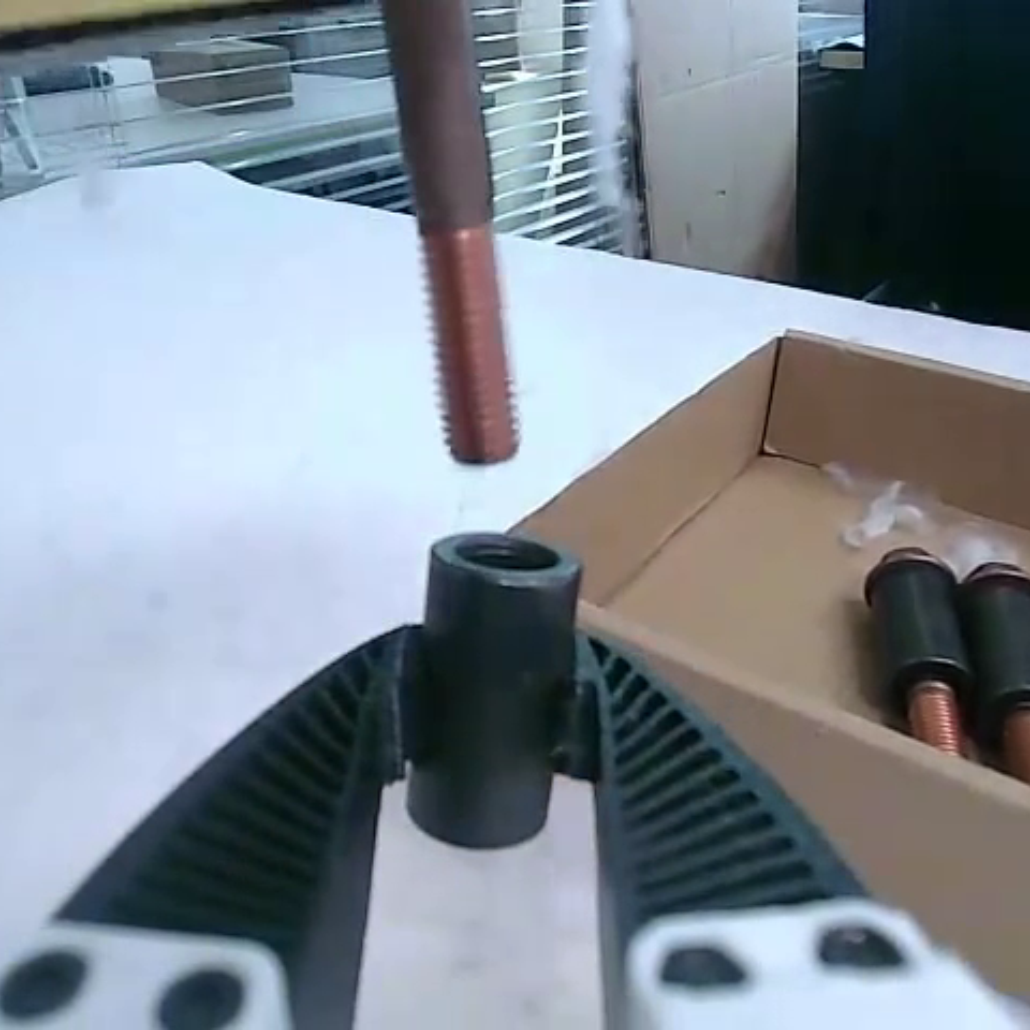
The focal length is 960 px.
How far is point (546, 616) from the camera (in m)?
0.115
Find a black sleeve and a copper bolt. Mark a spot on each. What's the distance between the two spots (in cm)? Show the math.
Black sleeve: pixel (496, 677), depth ≈ 11.6 cm
Copper bolt: pixel (455, 258), depth ≈ 10.4 cm
Difference in the image plane ≈ 4.7 cm
Depth difference = 11.6 − 10.4 = 1.2 cm
Distance = √(difference in the image plane² + depth difference²) = √(4.7² + 1.2²) = 4.9 cm
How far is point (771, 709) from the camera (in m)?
0.160
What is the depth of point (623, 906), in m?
0.083
